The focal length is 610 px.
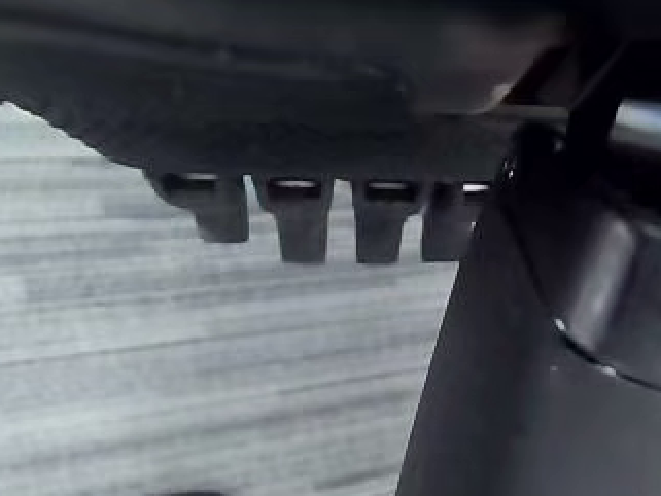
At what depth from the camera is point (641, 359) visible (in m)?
0.038

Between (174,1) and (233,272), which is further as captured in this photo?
(233,272)

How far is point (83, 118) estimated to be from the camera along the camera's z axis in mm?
74

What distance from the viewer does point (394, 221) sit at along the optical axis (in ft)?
0.397

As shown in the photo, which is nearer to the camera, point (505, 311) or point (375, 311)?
point (505, 311)

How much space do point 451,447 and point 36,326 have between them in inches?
23.60

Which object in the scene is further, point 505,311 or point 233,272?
point 233,272

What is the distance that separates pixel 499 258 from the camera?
4.8 cm

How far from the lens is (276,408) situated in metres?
0.594

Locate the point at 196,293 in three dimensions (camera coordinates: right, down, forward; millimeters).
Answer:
(-131, 46, 623)

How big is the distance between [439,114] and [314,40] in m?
0.019

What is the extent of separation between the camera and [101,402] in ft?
1.849

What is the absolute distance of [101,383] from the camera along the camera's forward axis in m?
0.570

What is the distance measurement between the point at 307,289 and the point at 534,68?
0.604 m

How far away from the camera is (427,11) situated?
45 mm

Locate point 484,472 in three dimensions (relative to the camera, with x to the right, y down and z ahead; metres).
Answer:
(0.012, 0.017, 0.045)

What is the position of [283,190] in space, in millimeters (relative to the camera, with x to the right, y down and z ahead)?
(-8, -10, 114)

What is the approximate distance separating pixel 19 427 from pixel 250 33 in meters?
0.584

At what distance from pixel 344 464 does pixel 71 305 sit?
0.967ft

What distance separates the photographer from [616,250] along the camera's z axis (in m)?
0.039
